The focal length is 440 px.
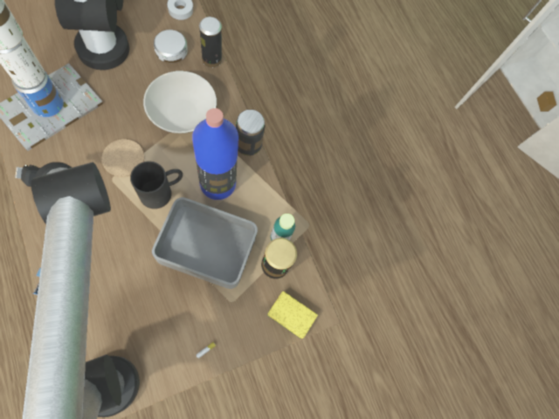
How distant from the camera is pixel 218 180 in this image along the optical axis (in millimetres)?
939

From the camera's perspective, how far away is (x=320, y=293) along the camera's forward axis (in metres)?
1.008

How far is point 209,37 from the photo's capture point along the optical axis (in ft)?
3.476

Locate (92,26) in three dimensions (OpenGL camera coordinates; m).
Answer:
(-0.430, 0.420, -1.007)

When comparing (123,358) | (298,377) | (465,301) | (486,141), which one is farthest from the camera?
(486,141)

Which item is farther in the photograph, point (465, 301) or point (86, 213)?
point (465, 301)

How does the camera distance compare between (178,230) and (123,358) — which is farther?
(178,230)

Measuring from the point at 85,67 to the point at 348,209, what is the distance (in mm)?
1228

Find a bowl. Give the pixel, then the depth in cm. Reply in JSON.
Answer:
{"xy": [178, 101], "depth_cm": 112.3}

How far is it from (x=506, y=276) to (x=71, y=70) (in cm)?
187.1

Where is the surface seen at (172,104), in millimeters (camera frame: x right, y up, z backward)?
(-273, 268, -1119)

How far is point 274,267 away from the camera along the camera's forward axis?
2.933 ft

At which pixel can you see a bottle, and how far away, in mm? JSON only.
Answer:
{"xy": [216, 154], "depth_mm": 830}

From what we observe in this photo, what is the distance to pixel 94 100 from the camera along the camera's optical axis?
3.588 feet

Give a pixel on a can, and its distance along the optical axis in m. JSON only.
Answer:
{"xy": [210, 42], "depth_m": 1.077}

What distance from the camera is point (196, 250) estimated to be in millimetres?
1004

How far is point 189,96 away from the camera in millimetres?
1130

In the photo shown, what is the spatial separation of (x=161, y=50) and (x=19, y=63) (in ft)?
1.146

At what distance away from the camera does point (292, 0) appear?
7.658 ft

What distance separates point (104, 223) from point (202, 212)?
222 millimetres
